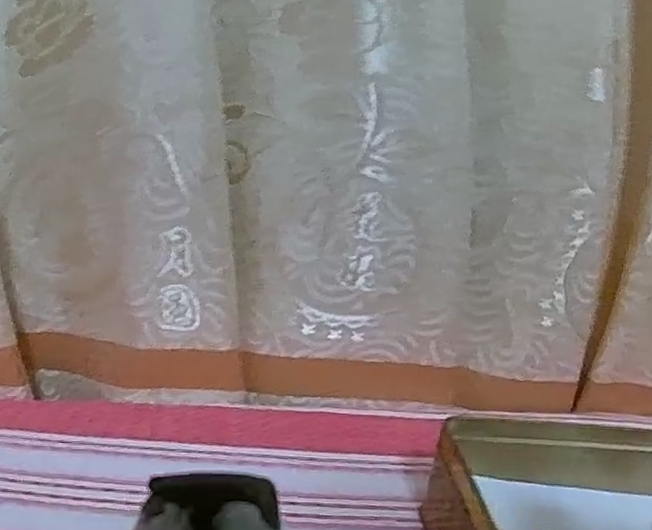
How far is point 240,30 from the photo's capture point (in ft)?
1.162

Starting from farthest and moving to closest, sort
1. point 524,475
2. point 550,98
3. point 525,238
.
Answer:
point 525,238 > point 550,98 > point 524,475

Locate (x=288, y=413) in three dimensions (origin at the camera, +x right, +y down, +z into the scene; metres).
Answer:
(-0.025, 0.099, 0.383)

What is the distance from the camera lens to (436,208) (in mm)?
383

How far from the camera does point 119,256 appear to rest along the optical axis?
0.359 metres

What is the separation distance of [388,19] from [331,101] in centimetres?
6.7

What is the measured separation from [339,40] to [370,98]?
40 millimetres

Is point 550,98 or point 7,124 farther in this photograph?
point 550,98

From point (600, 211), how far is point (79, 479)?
1.283ft

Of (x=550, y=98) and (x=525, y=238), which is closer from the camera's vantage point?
(x=550, y=98)

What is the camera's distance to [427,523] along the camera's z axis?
0.273 meters

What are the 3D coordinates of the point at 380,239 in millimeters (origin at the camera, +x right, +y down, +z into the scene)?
(35, -17, 384)

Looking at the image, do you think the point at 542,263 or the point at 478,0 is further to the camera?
the point at 542,263

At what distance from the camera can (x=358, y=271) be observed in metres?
0.389

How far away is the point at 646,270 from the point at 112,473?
0.406 m

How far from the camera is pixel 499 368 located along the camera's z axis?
0.431m

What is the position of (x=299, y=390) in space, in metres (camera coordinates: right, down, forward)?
(-0.018, 0.089, 0.407)

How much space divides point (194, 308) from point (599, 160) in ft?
0.996

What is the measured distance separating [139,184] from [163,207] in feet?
0.067

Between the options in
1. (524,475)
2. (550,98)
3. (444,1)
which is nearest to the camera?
(524,475)

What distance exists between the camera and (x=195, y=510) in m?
0.081

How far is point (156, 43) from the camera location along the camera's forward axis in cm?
31.9

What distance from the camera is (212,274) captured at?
1.203 ft
